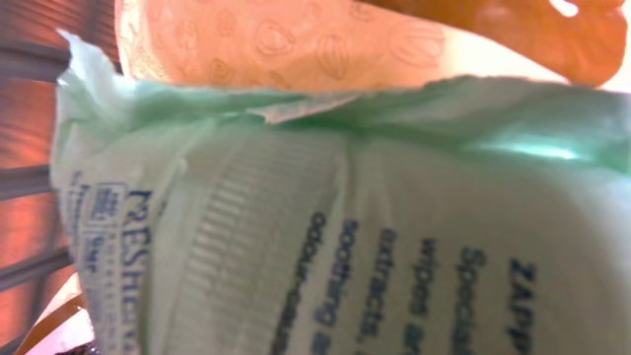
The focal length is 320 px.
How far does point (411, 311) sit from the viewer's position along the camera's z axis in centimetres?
5.9
